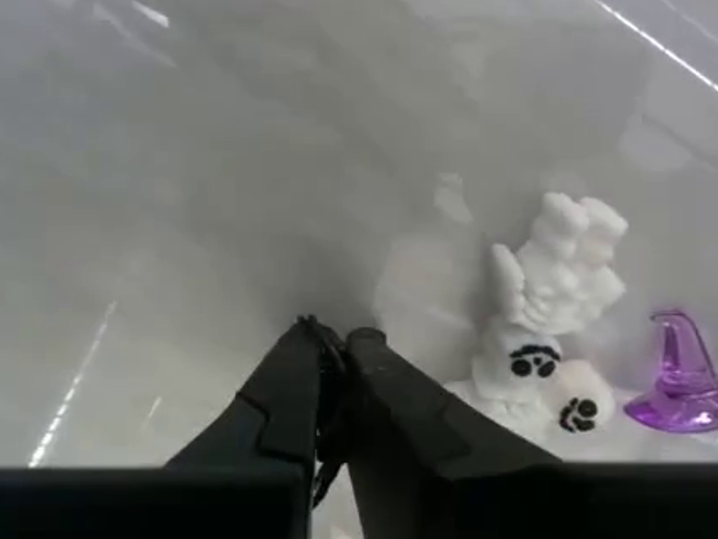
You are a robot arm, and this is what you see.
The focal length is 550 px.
Operator: Find the distance between the ghost @ [544, 307] and the camera. In cm, please.
Robot: 9.7
Operator: Check the photo: how much farther is the hat @ [691, 387] than the surface at [66, 353]? In cm, please.
Robot: 2.3
Operator: Does the surface at [303, 31] appear deeper in the image than the surface at [505, 226]? Return a boolean.
Robot: False
Operator: Along the viewing direction, how far away is the surface at [314, 160]? In cm, please.
Robot: 7.7
